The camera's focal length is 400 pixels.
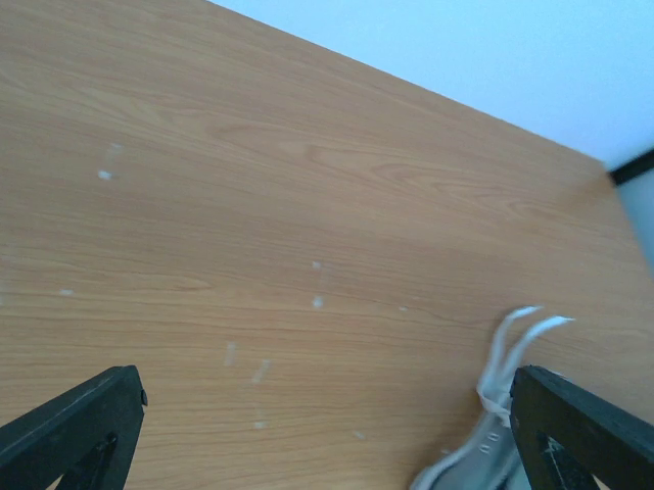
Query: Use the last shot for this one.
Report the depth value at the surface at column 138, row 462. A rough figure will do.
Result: Measured from the camera, the surface at column 138, row 462 is 27 cm away.
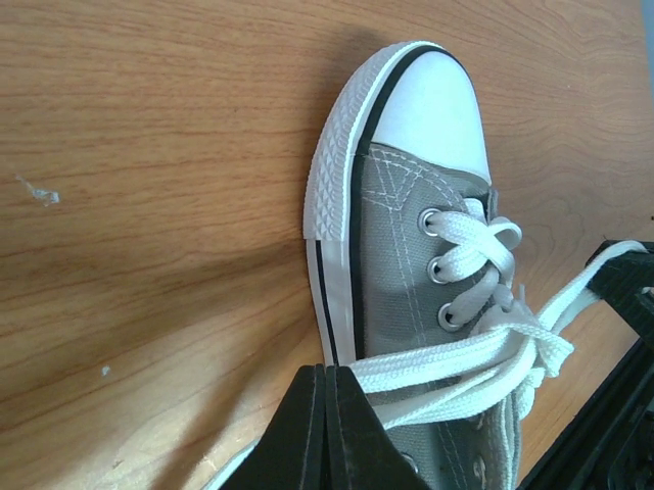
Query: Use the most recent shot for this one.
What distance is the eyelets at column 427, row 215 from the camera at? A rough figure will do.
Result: From the look of it, the eyelets at column 427, row 215 are 13 cm from the camera.
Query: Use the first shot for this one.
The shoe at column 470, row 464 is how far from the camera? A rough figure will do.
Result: The shoe at column 470, row 464 sits 34 cm from the camera.
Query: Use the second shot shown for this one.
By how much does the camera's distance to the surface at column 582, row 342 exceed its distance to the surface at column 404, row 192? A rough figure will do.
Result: The range offset of the surface at column 582, row 342 beyond the surface at column 404, row 192 is 19 cm.
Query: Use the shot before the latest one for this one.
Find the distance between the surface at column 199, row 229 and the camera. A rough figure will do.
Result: The surface at column 199, row 229 has a depth from the camera of 36 cm.
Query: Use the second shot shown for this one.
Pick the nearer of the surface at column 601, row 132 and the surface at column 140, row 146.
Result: Measured from the camera, the closer of the surface at column 601, row 132 and the surface at column 140, row 146 is the surface at column 140, row 146.
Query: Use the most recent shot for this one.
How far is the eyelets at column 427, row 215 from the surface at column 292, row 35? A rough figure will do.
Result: The distance of the eyelets at column 427, row 215 from the surface at column 292, row 35 is about 9 cm.
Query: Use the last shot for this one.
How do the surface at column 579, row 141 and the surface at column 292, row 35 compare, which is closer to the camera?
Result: Of the surface at column 579, row 141 and the surface at column 292, row 35, the camera is closer to the surface at column 292, row 35.
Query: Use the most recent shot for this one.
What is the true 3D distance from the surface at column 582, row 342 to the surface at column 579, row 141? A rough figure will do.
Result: The real-world distance between the surface at column 582, row 342 and the surface at column 579, row 141 is approximately 17 cm.
